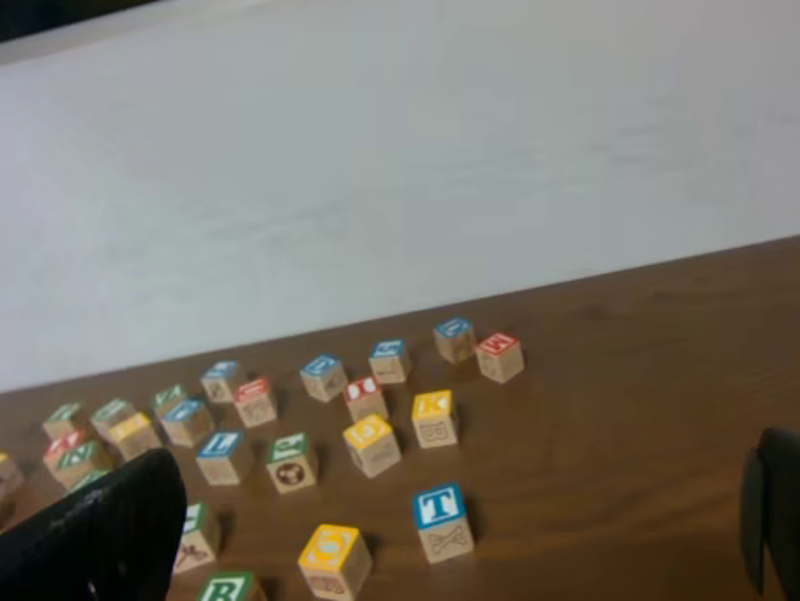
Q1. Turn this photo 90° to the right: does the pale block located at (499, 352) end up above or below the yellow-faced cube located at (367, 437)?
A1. below

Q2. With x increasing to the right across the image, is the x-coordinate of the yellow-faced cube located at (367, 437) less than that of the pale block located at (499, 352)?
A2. yes

